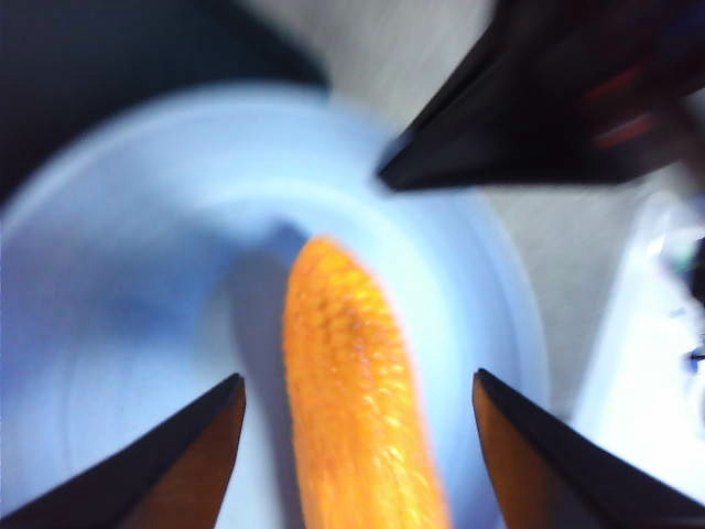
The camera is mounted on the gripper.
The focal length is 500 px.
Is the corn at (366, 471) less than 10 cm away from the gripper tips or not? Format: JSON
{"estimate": true}

